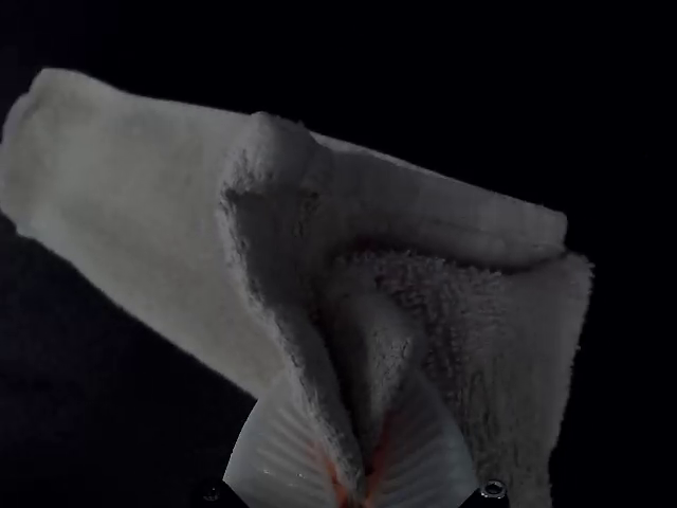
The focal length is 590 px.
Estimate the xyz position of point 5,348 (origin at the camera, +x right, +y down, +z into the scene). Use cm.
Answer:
(-22.8, 5.6, 32.4)

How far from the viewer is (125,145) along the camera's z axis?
28.4cm

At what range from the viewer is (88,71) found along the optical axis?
0.31 meters

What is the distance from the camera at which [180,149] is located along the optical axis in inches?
10.52

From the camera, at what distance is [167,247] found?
265 millimetres

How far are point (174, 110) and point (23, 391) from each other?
203 mm

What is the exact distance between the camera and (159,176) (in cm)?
27.2

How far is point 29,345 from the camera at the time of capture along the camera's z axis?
31.3cm

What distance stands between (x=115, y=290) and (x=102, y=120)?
9.6cm

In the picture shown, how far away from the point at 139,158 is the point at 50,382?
0.14 meters

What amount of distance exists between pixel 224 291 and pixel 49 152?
157mm

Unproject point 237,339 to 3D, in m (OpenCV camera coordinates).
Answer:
(-0.046, 0.031, 0.243)

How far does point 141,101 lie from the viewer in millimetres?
279

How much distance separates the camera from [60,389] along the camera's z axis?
295 mm

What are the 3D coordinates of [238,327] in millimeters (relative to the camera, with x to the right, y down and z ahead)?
(-45, 26, 243)

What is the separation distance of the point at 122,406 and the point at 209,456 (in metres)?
0.06

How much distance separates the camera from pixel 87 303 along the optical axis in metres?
0.29

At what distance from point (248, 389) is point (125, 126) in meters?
0.15
